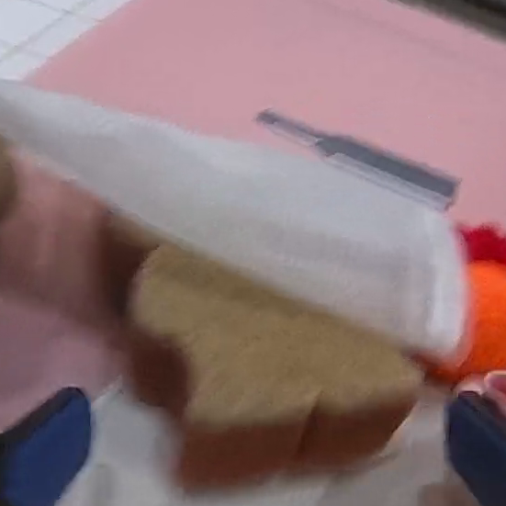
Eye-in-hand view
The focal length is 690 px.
How much is the width of the toast-shaped plush at [269, 382] (centimeters)? Answer in JSON. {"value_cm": 7}
What distance is there between the toast-shaped plush at [269, 382] and the orange pompom at [499, 320] (centimeters)? Answer in JSON. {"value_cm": 9}
the depth at the orange pompom at [499, 320] (centimeters)? Answer in JSON. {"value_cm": 21}
If I'm looking through this camera, how far away is the toast-shaped plush at [269, 382] (centimeters)? Answer in JSON. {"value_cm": 16}
